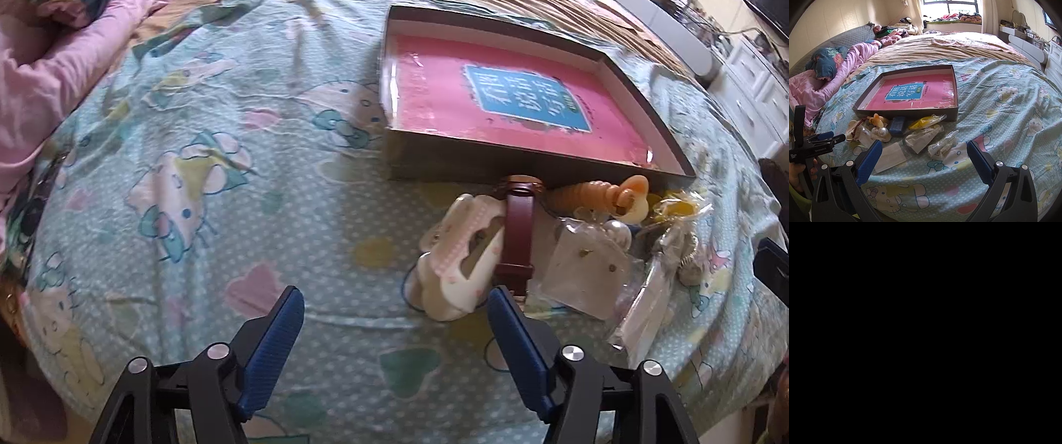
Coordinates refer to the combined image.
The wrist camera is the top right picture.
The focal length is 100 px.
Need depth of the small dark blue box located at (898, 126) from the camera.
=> 21.9 centimetres
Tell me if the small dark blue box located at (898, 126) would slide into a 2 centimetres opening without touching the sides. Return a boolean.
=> false
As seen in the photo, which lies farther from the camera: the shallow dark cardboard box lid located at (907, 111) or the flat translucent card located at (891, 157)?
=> the shallow dark cardboard box lid
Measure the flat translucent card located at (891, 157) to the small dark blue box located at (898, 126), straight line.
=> 7.0 centimetres
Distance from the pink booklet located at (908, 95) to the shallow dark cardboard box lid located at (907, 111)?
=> 10.3 centimetres
